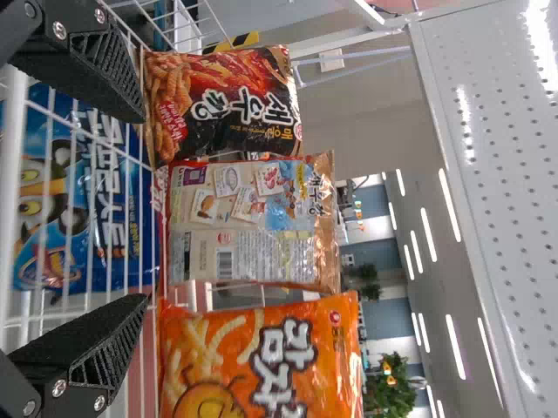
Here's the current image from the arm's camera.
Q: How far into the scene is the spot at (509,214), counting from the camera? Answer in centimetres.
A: 37.5
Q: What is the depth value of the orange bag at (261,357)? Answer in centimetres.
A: 35.0
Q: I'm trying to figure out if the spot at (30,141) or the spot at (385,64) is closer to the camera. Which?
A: spot at (30,141)
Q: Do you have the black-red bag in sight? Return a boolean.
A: True
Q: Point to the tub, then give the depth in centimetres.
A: No tub in this image.
